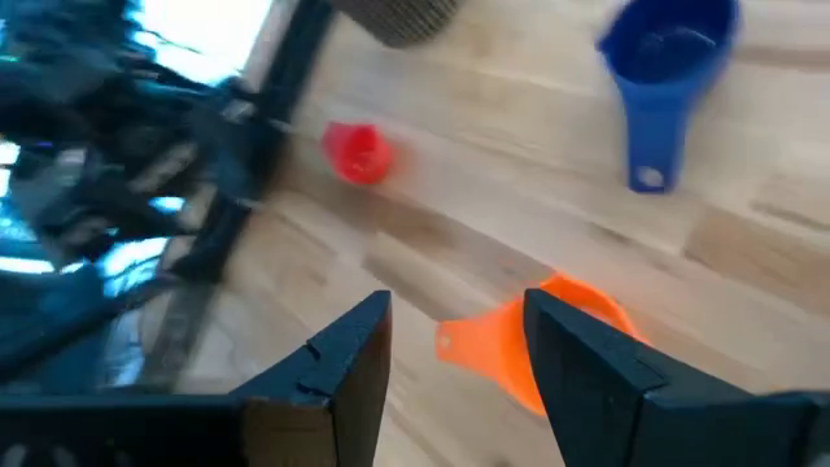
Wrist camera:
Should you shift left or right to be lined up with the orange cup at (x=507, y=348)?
Right
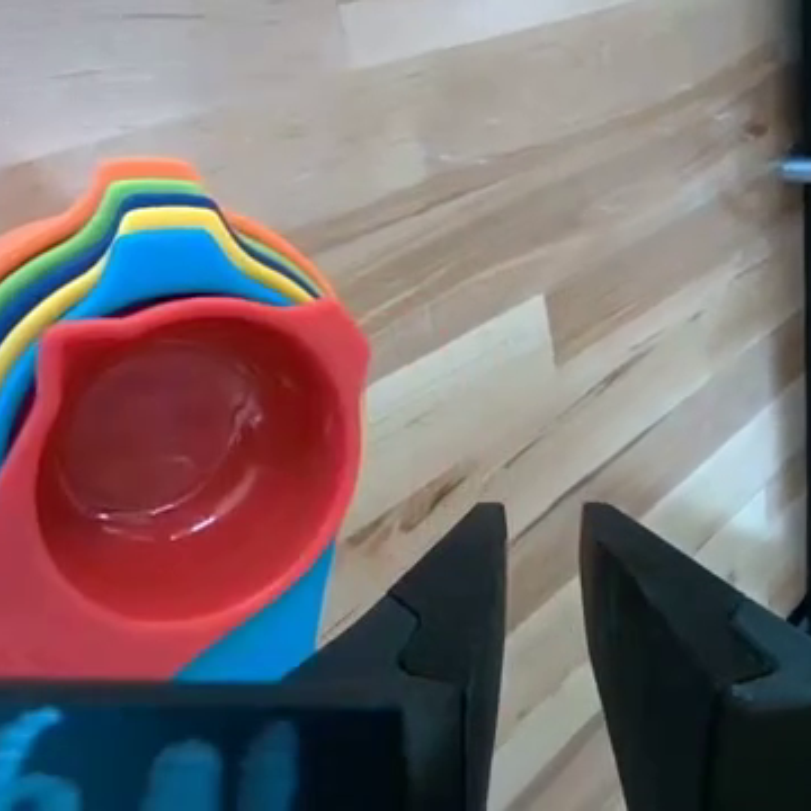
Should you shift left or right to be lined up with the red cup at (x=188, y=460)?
Left
